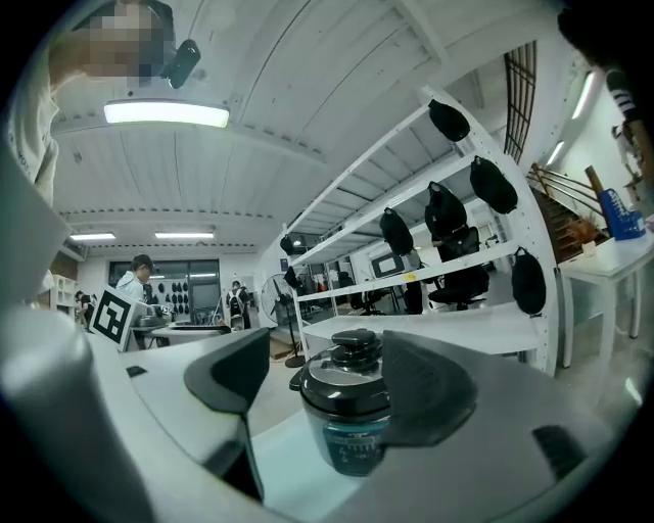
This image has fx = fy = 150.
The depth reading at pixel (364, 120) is 1.48 metres.
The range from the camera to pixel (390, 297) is 3.39 metres.
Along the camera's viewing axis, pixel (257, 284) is 4.53 metres out.
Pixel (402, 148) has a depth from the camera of 0.90 metres.
